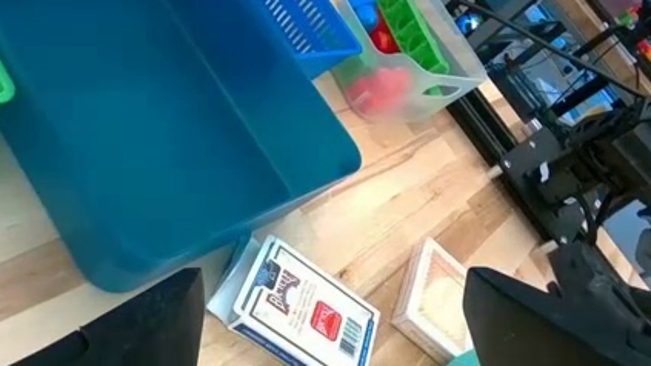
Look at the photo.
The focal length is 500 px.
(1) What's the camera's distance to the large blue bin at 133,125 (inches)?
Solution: 12.8 in.
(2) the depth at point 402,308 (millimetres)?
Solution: 374 mm.
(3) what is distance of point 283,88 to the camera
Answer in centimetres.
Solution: 36.7 cm.
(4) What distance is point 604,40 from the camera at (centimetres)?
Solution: 170.2 cm.
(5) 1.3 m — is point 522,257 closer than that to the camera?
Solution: Yes.
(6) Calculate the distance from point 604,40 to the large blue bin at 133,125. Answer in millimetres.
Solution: 1779 mm.
